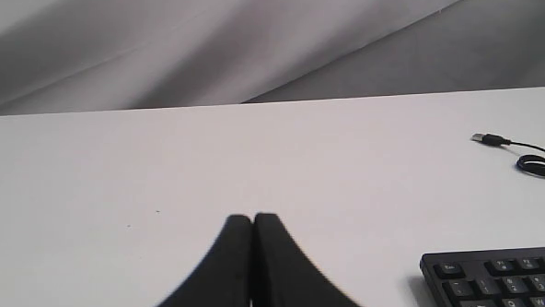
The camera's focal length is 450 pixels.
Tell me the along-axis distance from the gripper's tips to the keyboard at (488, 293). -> 0.150 meters.
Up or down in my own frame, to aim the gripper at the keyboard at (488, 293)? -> Down.
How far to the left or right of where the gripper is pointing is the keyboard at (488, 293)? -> Right: 0.158 meters.
